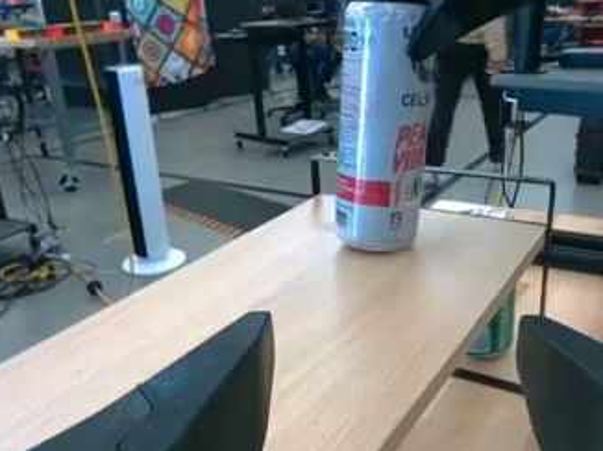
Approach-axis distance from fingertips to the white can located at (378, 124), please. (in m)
0.264 m
